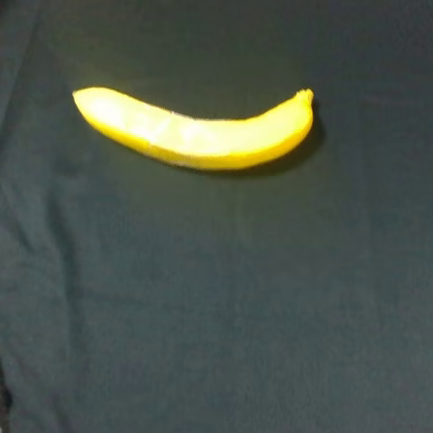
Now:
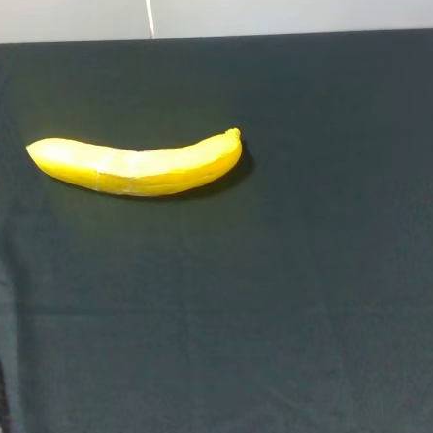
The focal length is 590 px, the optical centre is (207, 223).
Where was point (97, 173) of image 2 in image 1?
[149, 144]
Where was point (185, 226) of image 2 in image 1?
[238, 210]
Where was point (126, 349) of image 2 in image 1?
[172, 349]
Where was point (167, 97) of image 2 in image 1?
[229, 27]
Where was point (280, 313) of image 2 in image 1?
[326, 326]
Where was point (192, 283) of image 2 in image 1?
[241, 281]
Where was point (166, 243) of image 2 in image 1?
[217, 228]
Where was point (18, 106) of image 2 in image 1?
[62, 23]
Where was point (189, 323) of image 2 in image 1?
[235, 327]
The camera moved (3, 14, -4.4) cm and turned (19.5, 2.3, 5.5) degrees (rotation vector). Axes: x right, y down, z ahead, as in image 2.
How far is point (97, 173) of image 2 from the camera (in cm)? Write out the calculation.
Match in image 1: (149, 144)
Lens distortion: small
Without the rotation = (149, 144) rotated by (-19.5, -2.3, -5.5) degrees = (126, 354)
Disparity in y = 354 - 173 = 181 px
Pixels from centre = 354 - 223 = 131 px
Depth = (focal length * move down - pixels from centre * move ahead) / disparity = (590 * 14 - 131 * (-4.4)) / 181 = (8260 - (-576.4)) / 181 = 8836.4 / 181 = 48.8 cm
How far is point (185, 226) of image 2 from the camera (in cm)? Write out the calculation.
Match in image 1: (238, 210)
Lens distortion: small
Without the rotation = (238, 210) rotated by (-19.5, -2.3, -5.5) degrees = (224, 415)
Disparity in y = 415 - 226 = 189 px
Pixels from centre = 415 - 223 = 192 px
Depth = (focal length * move down - pixels from centre * move ahead) / disparity = (590 * 14 - 192 * (-4.4)) / 189 = (8260 - (-844.8)) / 189 = 9104.8 / 189 = 48.2 cm
